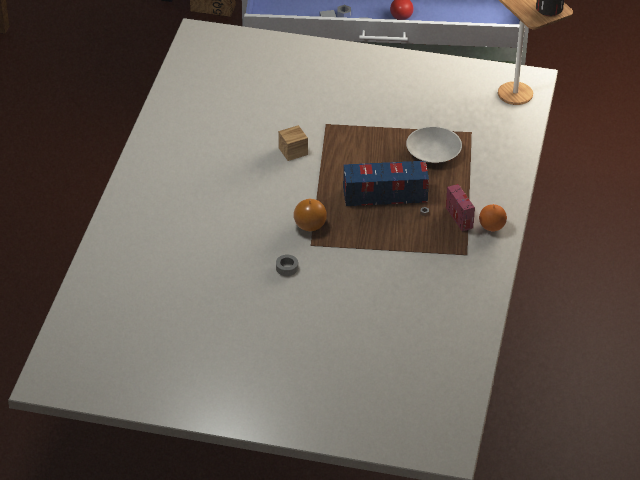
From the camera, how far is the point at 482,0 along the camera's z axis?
5.462m

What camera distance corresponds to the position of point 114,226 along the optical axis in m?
4.443

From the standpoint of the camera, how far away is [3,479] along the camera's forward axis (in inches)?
183.50

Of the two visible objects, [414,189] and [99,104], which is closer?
[414,189]

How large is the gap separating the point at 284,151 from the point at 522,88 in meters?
0.660

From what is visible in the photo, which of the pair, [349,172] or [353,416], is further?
[349,172]

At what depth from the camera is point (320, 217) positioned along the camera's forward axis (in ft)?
14.406

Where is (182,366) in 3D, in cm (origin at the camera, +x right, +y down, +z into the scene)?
(-30.1, 27.7, 411.5)

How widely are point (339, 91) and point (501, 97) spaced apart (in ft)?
1.357

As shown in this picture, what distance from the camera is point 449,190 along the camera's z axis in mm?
4440

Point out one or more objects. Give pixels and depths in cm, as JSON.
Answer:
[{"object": "bowl", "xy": [434, 144], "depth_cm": 465.9}]

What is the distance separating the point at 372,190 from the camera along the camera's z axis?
446.8cm

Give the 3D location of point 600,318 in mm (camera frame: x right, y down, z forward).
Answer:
(757, 212, 5080)

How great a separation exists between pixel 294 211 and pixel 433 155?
1.400 ft

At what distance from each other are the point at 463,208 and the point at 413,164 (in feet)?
0.608

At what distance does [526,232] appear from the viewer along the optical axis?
5.327 metres

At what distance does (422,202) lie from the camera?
14.785 feet

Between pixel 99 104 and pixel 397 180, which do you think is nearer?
pixel 397 180
